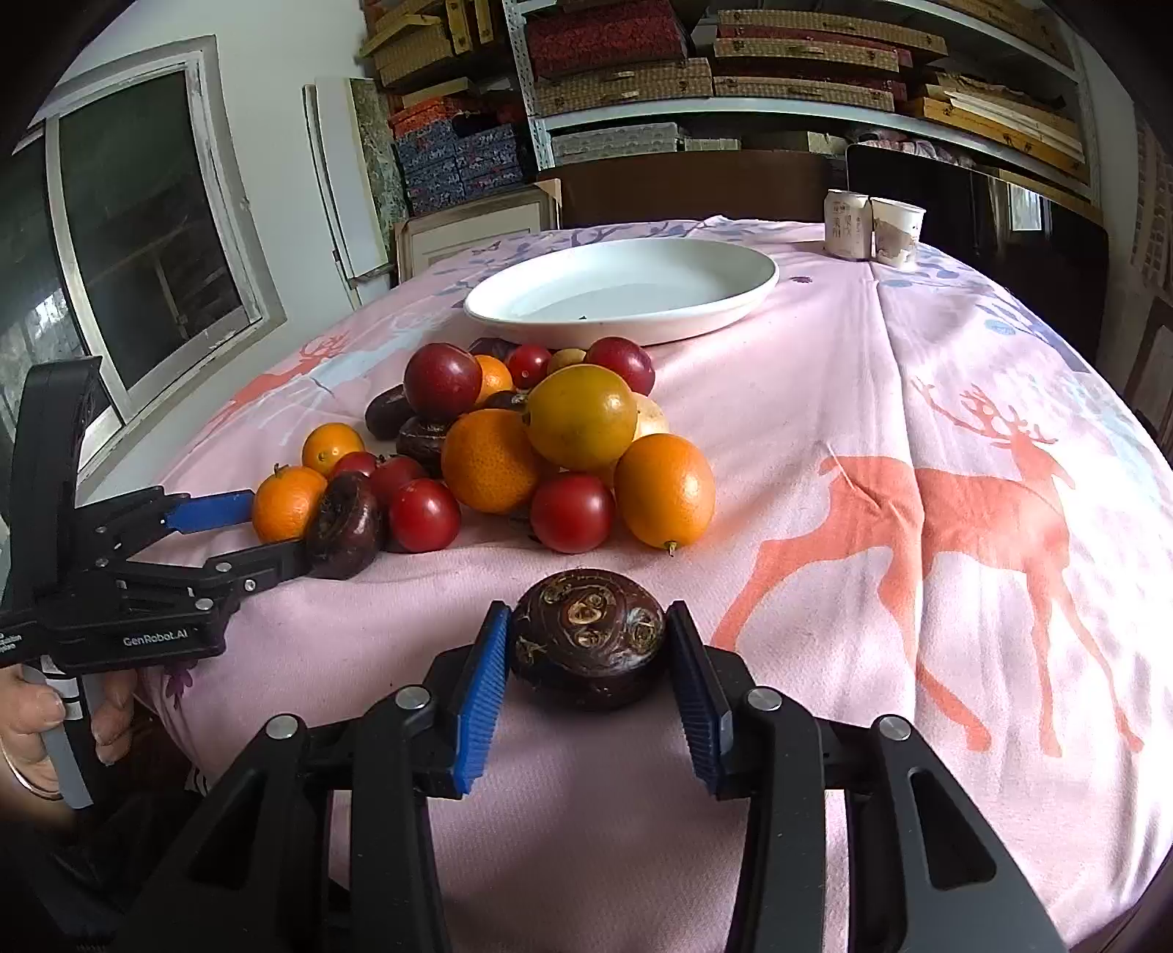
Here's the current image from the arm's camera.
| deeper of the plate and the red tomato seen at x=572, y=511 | The plate. |
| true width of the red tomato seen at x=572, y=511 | 2.9cm. |
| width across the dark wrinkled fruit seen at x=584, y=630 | 3.7cm. |
